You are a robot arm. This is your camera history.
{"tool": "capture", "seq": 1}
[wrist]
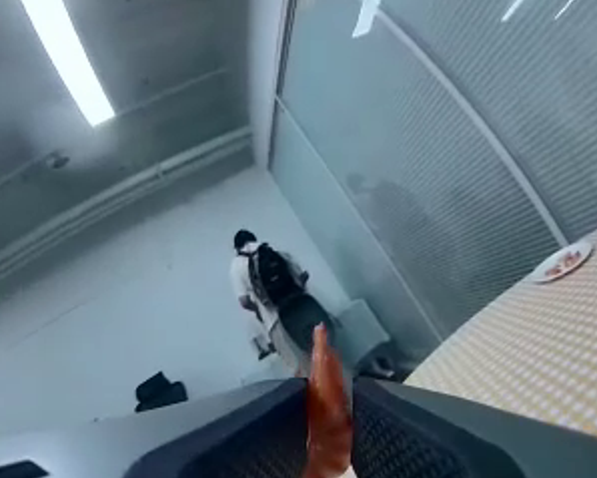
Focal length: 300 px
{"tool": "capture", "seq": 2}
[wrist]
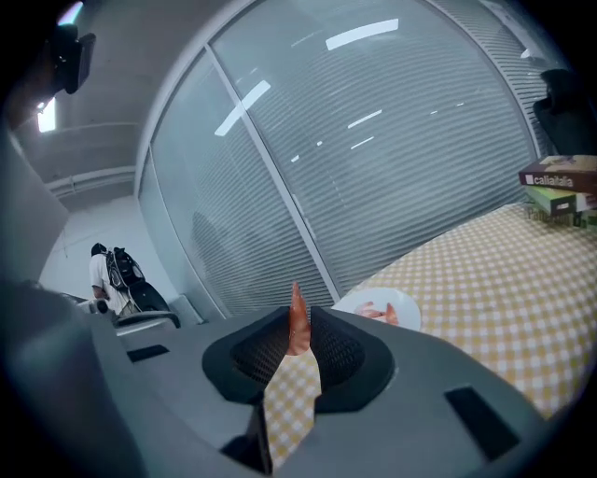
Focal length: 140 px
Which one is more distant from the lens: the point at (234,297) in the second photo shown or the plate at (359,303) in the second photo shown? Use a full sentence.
As for the point at (234,297) in the second photo shown and the plate at (359,303) in the second photo shown, the farther away is the point at (234,297) in the second photo shown.

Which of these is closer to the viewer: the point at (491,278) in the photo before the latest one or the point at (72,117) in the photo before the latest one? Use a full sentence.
Weighing the point at (491,278) in the photo before the latest one against the point at (72,117) in the photo before the latest one for camera distance, the nearer is the point at (491,278) in the photo before the latest one.

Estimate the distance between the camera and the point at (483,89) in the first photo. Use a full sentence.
From the look of it, the point at (483,89) in the first photo is 2.7 ft from the camera.

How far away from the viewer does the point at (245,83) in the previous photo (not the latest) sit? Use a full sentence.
The scene depth at the point at (245,83) in the previous photo (not the latest) is 8.2 ft.

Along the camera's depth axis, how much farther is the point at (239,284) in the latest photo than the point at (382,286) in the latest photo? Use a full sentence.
Behind the point at (382,286) in the latest photo, at a greater camera distance, sits the point at (239,284) in the latest photo, by 1.9 ft.

